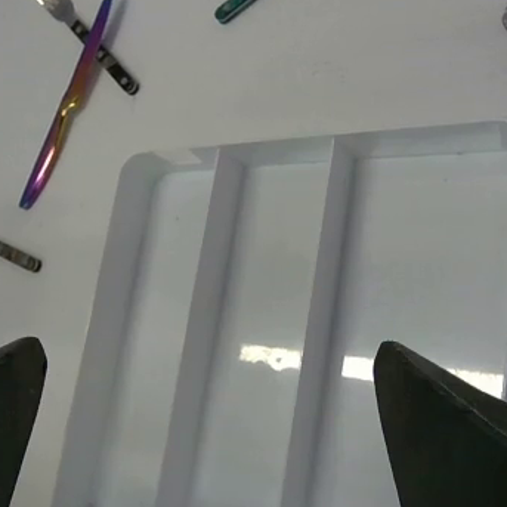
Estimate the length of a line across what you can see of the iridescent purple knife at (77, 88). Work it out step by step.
Actual size ~ 18.9 cm
Endpoints: (28, 208), (110, 9)
Apparent size = sqrt((110 - 28)**2 + (208 - 9)**2) = 215 px
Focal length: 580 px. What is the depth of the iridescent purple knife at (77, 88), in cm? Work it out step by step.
Depth = focal length * actual size / apparent size = 580 * 18.9 / 215 = 51.0 cm
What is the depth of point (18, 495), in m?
0.444
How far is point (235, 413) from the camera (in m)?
0.361
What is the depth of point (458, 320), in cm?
30.4
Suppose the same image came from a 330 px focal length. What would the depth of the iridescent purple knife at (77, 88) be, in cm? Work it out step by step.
Depth = focal length * actual size / apparent size = 330 * 18.9 / 215 = 29.0 cm
